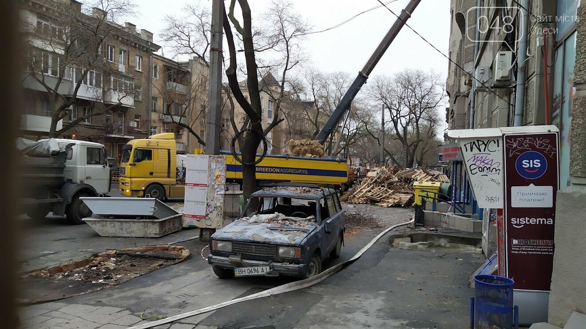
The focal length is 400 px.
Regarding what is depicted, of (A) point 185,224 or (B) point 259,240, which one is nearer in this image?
(B) point 259,240

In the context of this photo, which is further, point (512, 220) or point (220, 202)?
point (220, 202)

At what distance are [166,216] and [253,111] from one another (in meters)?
4.02

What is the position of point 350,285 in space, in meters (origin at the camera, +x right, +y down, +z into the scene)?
(0.98, 2.07, 6.76)

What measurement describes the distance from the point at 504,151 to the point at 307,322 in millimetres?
3206

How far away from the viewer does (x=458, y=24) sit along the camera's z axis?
878 inches

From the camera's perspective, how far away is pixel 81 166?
12656 mm

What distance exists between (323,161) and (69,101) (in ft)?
48.2

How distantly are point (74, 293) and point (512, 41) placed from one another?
1046cm

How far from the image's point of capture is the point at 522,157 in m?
4.72

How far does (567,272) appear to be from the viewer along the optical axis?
13.1 ft

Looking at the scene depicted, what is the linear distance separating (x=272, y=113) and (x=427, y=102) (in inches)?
1047

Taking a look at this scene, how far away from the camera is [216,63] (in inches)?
396

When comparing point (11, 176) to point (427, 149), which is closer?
point (11, 176)

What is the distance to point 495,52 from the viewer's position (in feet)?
35.2

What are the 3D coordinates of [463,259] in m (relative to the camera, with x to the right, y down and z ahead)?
(3.77, 2.10, 8.74)

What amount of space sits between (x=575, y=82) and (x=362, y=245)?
7.37m

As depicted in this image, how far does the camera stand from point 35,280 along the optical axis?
1.24 meters

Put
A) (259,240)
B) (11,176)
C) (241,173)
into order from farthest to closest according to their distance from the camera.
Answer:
(241,173) > (259,240) > (11,176)

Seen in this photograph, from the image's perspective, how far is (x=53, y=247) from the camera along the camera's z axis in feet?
28.6

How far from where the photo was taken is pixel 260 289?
20.9 ft

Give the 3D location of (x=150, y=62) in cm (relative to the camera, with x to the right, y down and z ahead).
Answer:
(-1419, -1016, 3944)

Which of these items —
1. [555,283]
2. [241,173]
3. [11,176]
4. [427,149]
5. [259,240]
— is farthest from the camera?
[427,149]
